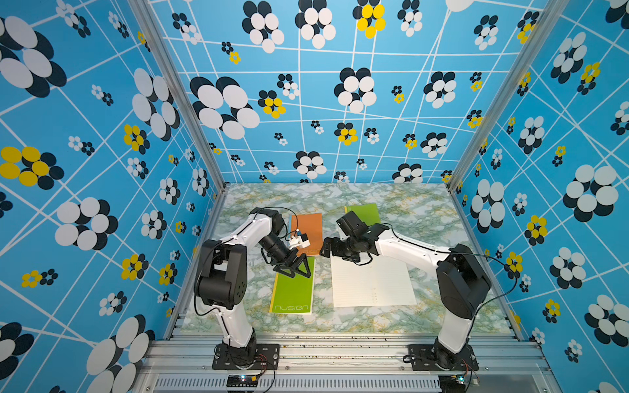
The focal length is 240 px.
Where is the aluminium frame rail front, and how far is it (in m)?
(214, 364), 0.740 m
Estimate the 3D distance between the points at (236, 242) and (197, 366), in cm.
50.7
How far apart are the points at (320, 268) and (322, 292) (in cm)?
9.6
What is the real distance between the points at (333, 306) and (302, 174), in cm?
65.7
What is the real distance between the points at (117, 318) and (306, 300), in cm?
53.9
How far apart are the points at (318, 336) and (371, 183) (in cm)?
76.3
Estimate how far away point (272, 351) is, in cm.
75.9
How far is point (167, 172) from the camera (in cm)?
87.0
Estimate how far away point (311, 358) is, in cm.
76.4
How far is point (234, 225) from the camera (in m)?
1.081
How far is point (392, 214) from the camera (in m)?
1.119
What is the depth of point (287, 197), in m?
1.181
